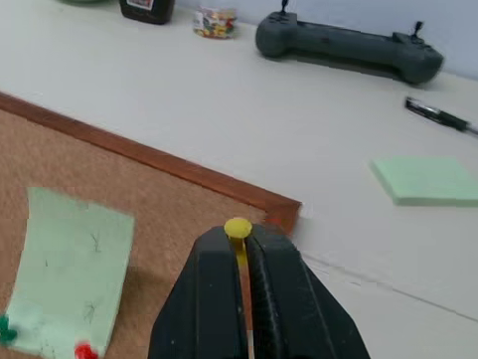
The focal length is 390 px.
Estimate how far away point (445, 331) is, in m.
0.209
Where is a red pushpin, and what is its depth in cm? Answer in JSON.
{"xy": [87, 357], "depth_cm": 16.6}
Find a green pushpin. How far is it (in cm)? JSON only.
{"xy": [8, 334], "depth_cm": 16.7}
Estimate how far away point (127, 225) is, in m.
0.172
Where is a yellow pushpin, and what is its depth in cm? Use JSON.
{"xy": [238, 228], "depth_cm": 9.3}
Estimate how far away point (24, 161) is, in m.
0.259
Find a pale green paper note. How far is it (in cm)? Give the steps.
Pixel: (64, 304)
Endpoints: (17, 273), (120, 295)
Size in the image = sqrt((120 - 17)^2 + (295 - 273)^2) = 105 px
True size ≈ 5.2 cm
Distance from the camera = focal length * true size / size in the image = 390 * 5.2 / 105 = 19.3 cm
